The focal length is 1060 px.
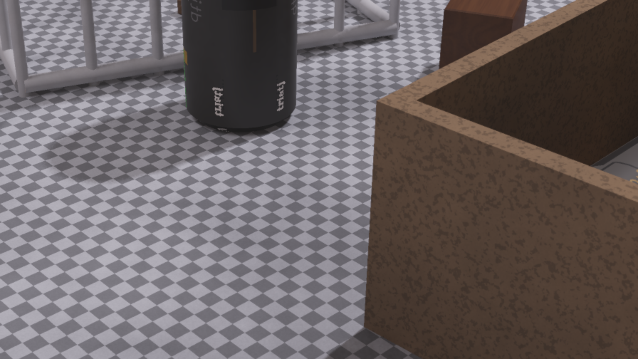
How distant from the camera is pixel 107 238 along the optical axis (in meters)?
0.568

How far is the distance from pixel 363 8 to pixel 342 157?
0.232 m

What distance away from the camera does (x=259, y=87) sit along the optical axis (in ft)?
2.160

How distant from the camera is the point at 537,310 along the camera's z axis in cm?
43.0

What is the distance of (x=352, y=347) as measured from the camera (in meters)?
0.493

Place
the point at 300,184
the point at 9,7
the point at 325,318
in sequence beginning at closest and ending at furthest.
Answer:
the point at 325,318 < the point at 300,184 < the point at 9,7

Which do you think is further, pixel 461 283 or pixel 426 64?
pixel 426 64

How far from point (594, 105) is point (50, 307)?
31.5 cm

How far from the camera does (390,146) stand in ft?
1.480

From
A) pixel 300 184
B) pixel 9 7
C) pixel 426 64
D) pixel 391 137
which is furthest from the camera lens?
pixel 426 64

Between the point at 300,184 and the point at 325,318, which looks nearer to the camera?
the point at 325,318

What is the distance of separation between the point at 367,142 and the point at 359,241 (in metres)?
0.115

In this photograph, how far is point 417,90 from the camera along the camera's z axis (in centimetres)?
45.6

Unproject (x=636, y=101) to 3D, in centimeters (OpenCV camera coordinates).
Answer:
(19.3, -4.7, 64.2)

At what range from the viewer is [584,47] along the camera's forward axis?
55.9 centimetres

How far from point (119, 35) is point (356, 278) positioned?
360mm

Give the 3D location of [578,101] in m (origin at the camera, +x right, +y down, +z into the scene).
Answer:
(0.142, -0.043, 0.577)

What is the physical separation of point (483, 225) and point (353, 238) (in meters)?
0.150

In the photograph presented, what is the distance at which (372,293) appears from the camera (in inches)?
19.45

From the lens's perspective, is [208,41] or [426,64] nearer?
[208,41]

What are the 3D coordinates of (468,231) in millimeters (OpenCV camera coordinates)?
(62, 22, 439)

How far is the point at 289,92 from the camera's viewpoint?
679 millimetres
